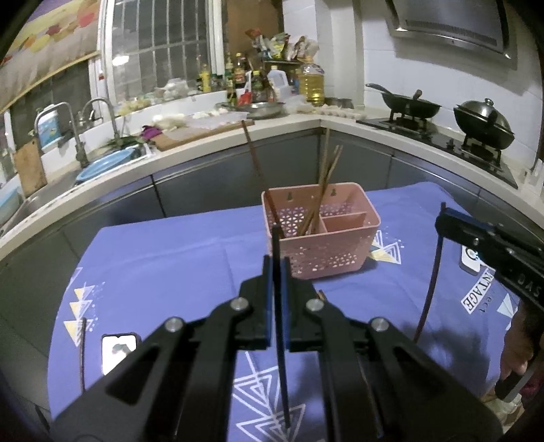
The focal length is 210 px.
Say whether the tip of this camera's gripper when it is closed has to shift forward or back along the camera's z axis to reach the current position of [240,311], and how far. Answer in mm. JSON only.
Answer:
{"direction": "back", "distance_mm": 57}

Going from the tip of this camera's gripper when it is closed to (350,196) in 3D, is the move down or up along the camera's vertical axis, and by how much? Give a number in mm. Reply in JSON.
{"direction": "up", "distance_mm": 67}

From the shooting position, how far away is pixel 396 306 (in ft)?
0.89

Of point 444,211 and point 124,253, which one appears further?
point 124,253

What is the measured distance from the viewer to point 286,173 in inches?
36.42

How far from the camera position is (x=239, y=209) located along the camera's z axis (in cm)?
50.1

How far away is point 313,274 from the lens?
12.41 inches

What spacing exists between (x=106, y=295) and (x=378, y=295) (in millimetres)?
485

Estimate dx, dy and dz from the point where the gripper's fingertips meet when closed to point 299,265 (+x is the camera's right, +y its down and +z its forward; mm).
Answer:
(34, 37, 164)

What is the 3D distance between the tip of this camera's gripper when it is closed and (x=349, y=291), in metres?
0.23

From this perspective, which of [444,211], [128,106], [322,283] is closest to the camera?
[444,211]

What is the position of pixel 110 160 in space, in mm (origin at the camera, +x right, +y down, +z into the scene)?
(-631, -207, 599)

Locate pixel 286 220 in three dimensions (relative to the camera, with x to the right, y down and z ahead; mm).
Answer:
(19, 9, 350)

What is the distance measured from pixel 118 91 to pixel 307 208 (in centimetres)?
126.0

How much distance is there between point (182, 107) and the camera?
37.52 inches

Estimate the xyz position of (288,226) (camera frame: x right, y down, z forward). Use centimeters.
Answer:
(2.1, 1.9, 35.8)

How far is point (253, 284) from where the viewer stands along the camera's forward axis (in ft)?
0.31

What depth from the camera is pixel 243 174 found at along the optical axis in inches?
30.70

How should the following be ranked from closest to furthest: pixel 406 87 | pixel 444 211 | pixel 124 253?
pixel 444 211 < pixel 124 253 < pixel 406 87

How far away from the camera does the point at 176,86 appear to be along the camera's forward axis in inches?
34.88

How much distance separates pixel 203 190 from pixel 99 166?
443 millimetres

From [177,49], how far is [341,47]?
1.04m

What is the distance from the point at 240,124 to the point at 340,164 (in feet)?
1.59

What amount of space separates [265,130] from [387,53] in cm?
96.5

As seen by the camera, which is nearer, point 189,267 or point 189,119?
point 189,267

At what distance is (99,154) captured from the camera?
0.72 m

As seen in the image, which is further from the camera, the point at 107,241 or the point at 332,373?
the point at 107,241
